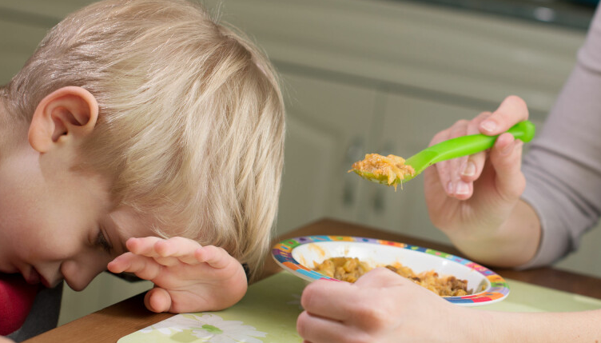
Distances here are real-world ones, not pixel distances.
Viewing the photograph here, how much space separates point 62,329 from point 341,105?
1537mm

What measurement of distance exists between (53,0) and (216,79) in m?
1.64

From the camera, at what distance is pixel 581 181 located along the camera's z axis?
1125 millimetres

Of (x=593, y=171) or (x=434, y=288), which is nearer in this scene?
(x=434, y=288)

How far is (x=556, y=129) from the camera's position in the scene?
1144 millimetres

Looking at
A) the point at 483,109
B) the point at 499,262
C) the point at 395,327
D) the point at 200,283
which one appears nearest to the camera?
the point at 395,327

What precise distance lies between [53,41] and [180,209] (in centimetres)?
23

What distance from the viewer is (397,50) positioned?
2021mm

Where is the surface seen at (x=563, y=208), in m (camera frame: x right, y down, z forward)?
(0.38, 0.05, 1.10)

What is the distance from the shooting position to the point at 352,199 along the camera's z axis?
2.10m

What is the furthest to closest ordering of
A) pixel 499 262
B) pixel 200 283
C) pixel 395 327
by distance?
pixel 499 262 > pixel 200 283 > pixel 395 327

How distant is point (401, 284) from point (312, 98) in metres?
1.55

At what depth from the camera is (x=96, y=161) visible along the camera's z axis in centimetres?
73

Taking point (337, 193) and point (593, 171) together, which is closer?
point (593, 171)

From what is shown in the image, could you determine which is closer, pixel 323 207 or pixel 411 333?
pixel 411 333

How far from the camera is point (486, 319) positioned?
588mm

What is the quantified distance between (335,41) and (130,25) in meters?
1.32

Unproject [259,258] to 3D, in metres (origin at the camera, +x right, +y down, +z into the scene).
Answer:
(-0.04, 0.09, 0.82)

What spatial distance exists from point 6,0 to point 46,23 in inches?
6.0

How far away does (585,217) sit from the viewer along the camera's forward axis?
1135mm

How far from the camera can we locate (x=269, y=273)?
2.75ft

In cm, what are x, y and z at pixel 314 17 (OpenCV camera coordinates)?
(4, -41, 206)

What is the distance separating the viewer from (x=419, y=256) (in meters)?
0.86
